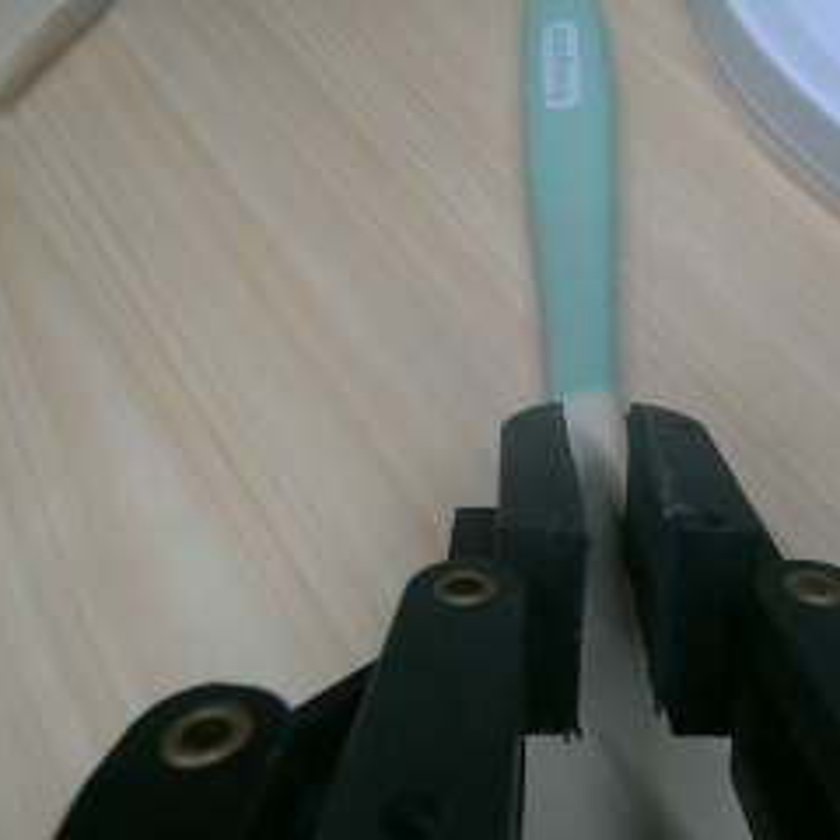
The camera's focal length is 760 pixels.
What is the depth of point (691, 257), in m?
0.137
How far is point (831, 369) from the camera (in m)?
0.127
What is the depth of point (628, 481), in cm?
9.3
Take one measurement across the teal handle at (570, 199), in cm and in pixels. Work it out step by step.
Physical size ≈ 1.5 cm
Opposite edges: (530, 199), (614, 199)
Size in pixels = 614 − 530 = 84 px
